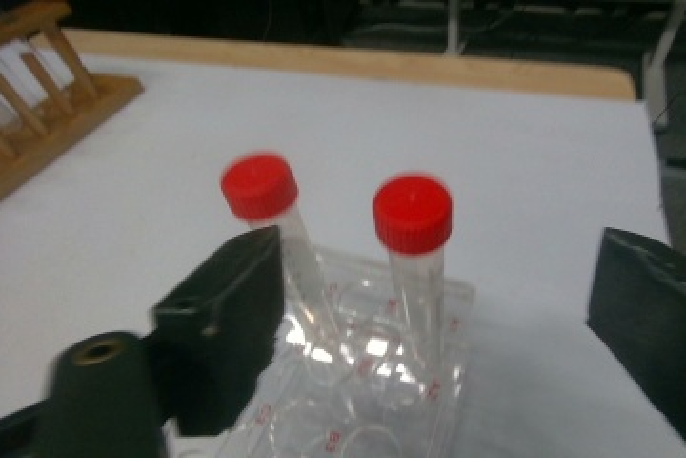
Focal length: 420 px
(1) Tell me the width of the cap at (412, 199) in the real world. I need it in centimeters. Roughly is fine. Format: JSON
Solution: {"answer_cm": 2}
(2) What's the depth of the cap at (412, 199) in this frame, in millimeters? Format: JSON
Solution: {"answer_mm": 107}
